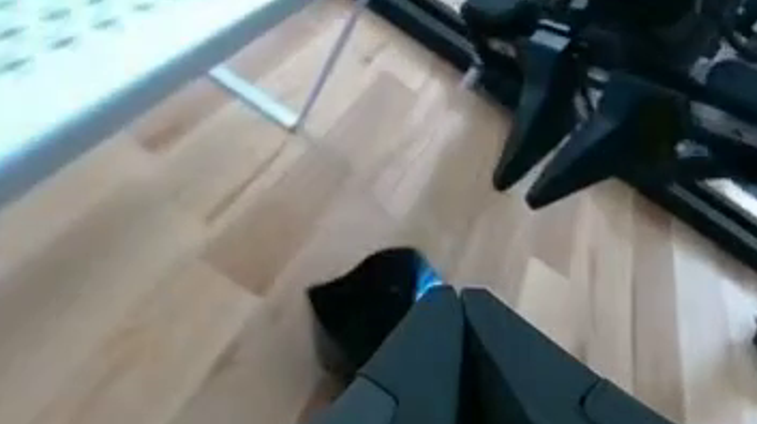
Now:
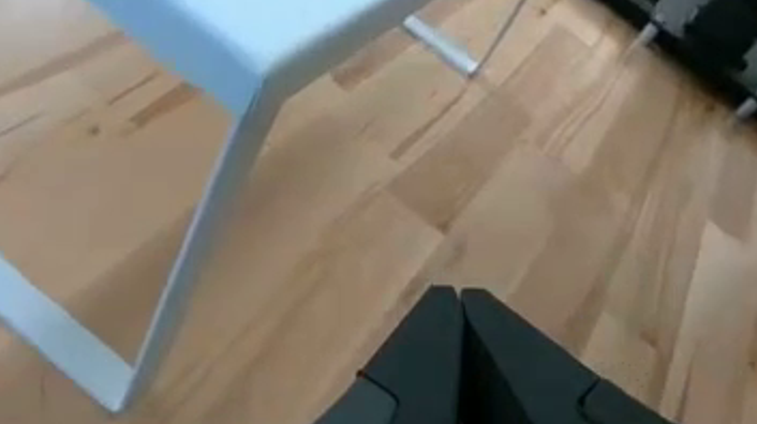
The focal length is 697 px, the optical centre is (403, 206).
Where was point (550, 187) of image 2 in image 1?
[373, 236]
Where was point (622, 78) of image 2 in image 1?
[448, 121]
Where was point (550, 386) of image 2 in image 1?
on the gripper
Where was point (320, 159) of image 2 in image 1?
[124, 230]
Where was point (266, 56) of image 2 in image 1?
out of view
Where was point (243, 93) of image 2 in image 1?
out of view
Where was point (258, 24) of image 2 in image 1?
out of view
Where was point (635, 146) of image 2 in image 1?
[460, 187]
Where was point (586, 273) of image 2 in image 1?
hidden
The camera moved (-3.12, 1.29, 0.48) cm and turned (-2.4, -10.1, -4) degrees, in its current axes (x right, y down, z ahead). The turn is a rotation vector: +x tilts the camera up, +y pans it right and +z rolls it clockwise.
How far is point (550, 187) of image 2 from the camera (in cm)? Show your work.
Same point in image 1: (373, 236)
Lens distortion: small
Corrected for the turn = (373, 236) rotated by (2.4, 10.1, 4) degrees = (495, 209)
Disparity in x = 495 − 550 = -55 px
Pixels from centre = 495 − 403 = 92 px
Depth = (focal length × move right − pixels from centre × move ahead) ÷ disparity = (697 × (-3.12) − 92 × 0.48) ÷ (-55) = (-2174.64 − 44.16) ÷ (-55) = -2218.8 ÷ (-55) = 40.3 cm
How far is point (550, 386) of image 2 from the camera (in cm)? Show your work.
Same point in image 1: it moves with the camera, so can't triangulate
Estimated depth ≈ 7.3 cm
